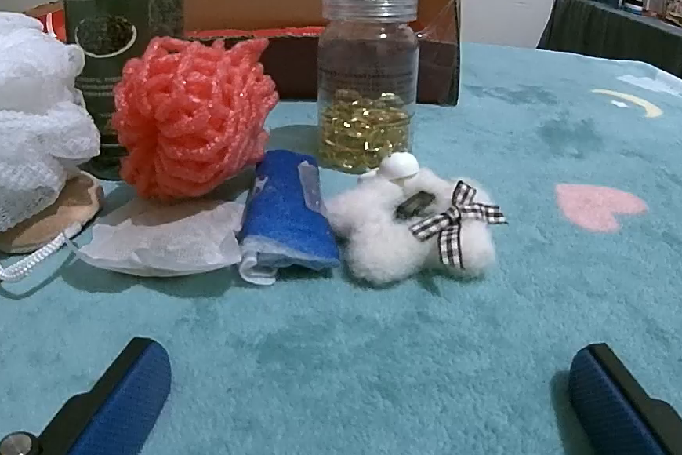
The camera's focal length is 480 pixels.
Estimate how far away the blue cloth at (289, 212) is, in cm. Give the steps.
Actual size ≈ 2.8 cm
Edges: (241, 224), (323, 204)
Apparent size = √((323 - 241)² + (224 - 204)²) = 84 px
Distance from the camera = focal length · actual size / apparent size = 480 · 2.8 / 84 = 16.0 cm
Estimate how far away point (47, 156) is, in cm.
13.4
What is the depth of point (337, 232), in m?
0.16
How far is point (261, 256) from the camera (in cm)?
13.6
